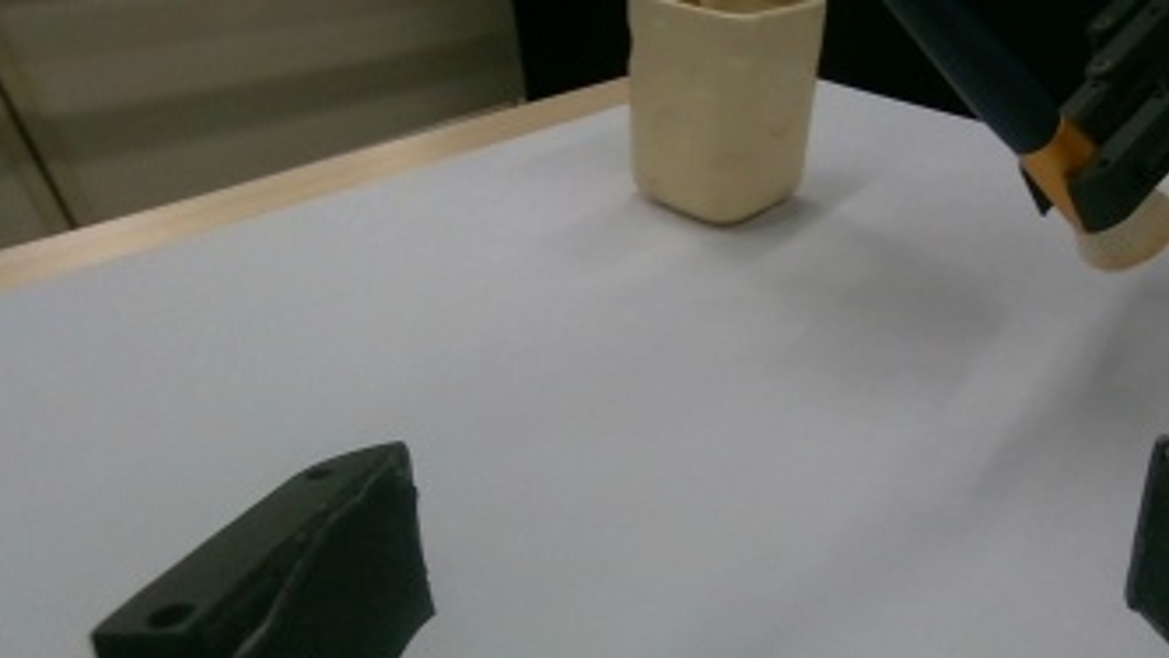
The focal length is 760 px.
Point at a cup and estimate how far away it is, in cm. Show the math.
Position in the image: (726, 96)
Opposite edges: (631, 112), (810, 112)
Size in the image = 810 - 631 = 179 px
True size ≈ 9.6 cm
Depth = focal length · true size / size in the image = 760 · 9.6 / 179 = 40.8 cm
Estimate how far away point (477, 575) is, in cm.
23.1
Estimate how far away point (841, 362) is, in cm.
32.9
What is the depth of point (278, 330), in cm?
32.6
